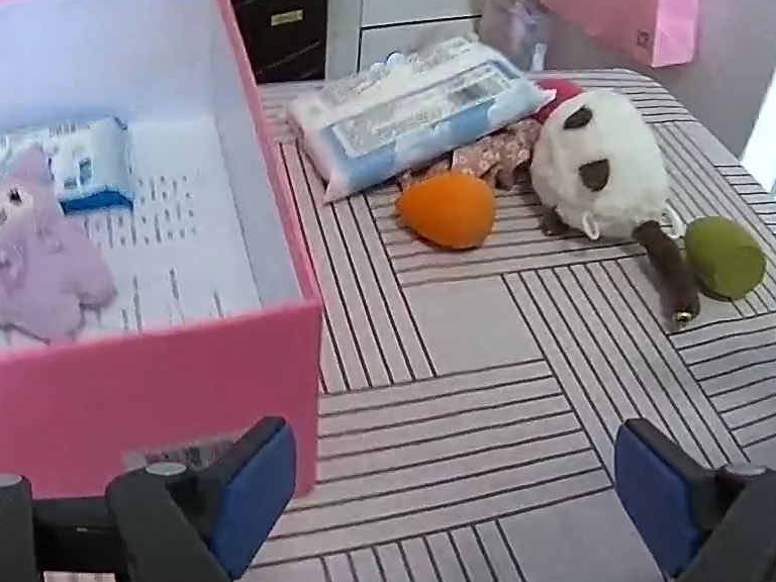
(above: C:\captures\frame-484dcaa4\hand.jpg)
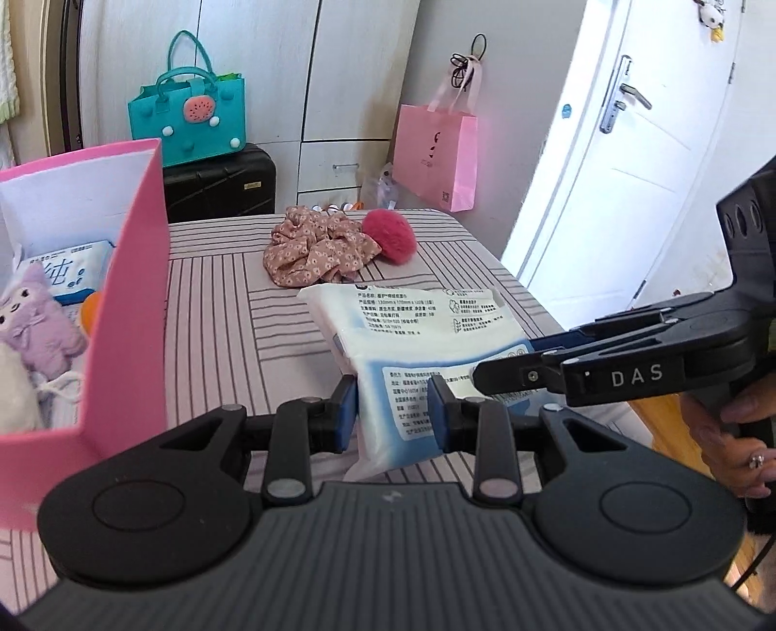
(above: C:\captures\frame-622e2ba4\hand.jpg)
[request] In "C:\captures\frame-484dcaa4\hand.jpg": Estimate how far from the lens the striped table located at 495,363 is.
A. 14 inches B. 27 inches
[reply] A. 14 inches
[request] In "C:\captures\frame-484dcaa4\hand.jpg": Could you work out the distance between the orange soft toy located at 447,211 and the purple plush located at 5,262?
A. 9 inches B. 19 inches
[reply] A. 9 inches
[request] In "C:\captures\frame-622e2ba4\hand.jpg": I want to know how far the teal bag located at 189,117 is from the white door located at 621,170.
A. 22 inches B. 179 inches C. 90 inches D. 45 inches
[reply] D. 45 inches
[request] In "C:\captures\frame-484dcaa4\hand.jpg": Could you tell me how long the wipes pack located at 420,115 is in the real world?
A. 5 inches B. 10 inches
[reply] A. 5 inches
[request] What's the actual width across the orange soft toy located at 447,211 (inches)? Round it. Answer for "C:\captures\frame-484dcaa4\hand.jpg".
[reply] 2 inches.
